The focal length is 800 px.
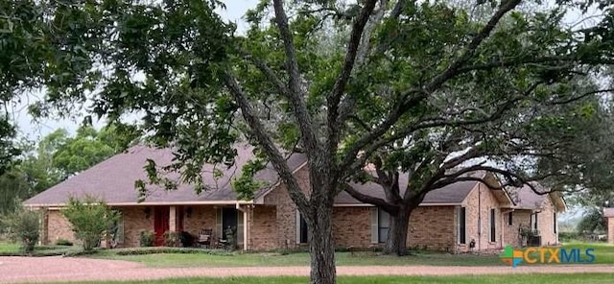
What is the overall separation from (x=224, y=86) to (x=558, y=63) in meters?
4.88

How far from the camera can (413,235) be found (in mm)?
32438

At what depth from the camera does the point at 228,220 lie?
32000 mm

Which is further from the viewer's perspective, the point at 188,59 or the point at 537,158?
the point at 537,158

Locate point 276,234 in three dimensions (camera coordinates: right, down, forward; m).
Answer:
(-1.16, 3.57, 30.72)

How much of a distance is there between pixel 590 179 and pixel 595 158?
239cm

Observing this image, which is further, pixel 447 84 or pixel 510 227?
pixel 510 227

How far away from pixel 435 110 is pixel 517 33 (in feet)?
6.48

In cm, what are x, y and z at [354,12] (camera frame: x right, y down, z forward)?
(79, -214, 1325)

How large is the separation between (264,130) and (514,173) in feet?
45.1

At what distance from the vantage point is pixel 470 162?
27.3m

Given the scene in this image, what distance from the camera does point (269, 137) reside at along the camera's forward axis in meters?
12.5

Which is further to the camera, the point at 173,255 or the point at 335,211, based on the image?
the point at 335,211

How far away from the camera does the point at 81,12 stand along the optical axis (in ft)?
29.7

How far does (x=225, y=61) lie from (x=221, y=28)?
47 centimetres

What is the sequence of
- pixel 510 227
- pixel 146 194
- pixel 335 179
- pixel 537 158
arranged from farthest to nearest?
pixel 510 227, pixel 537 158, pixel 146 194, pixel 335 179

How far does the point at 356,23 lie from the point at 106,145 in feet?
162

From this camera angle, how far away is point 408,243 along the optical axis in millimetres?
32469

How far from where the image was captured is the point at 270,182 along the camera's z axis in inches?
1158

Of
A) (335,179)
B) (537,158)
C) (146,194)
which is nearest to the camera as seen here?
(335,179)

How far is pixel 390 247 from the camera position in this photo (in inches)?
1126

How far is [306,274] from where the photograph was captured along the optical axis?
18.5 metres

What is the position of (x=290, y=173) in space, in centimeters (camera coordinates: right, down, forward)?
(-26, 48, 1234)
